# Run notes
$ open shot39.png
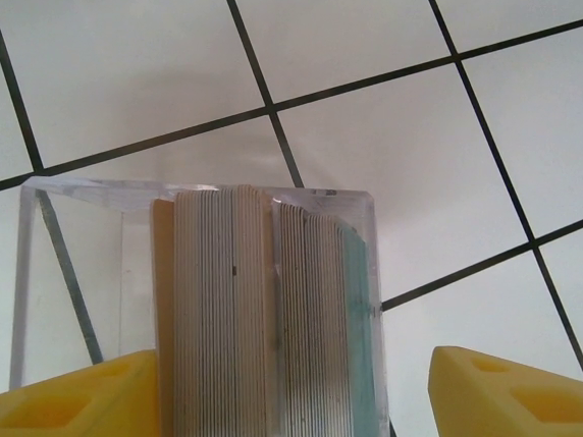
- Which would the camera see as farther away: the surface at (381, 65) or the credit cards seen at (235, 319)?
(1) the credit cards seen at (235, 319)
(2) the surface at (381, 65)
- 2
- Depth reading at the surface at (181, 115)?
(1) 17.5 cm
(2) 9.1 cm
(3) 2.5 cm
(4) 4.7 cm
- 1
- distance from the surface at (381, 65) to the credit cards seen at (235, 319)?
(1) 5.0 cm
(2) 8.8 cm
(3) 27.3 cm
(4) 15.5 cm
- 4
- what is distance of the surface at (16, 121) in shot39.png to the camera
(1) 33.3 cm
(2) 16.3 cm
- 2
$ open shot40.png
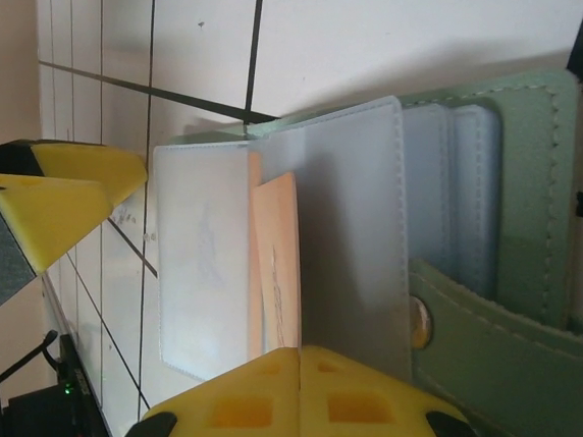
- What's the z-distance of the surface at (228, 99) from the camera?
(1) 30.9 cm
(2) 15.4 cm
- 2
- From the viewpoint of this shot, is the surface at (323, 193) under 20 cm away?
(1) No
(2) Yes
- 2
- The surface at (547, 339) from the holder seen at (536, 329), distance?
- 0.2 cm.
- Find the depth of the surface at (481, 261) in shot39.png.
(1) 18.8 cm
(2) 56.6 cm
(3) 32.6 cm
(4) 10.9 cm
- 1
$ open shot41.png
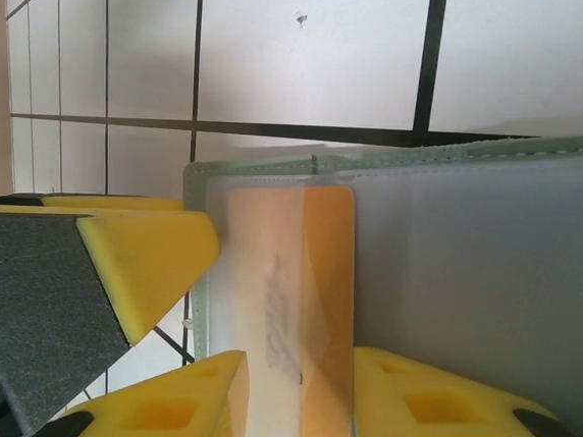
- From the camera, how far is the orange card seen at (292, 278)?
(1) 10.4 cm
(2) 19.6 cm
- 1
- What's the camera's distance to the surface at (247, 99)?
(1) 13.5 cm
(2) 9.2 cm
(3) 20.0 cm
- 1
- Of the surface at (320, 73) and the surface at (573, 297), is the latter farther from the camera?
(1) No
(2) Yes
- 1
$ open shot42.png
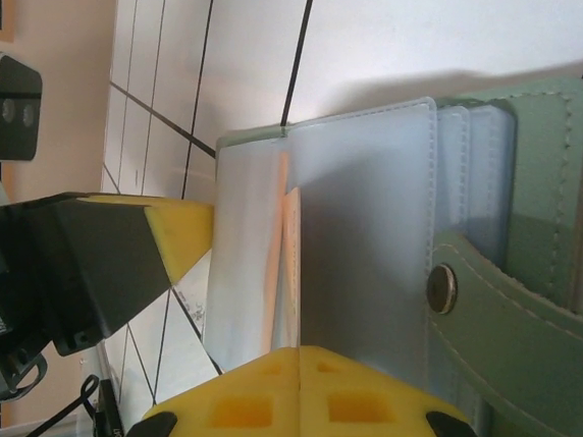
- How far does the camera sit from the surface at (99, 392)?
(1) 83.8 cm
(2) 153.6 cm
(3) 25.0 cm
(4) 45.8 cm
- 4
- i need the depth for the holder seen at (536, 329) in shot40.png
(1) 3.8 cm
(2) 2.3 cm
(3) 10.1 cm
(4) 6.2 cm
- 4
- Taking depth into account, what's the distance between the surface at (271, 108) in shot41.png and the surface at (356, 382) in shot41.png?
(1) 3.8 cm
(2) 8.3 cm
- 2
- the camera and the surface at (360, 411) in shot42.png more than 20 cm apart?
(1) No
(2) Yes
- 1
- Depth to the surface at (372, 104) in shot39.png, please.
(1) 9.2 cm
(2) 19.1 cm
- 2
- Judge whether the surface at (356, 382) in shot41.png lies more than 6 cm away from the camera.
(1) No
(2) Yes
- 2
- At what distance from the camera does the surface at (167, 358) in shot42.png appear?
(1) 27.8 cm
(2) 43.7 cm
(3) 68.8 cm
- 1
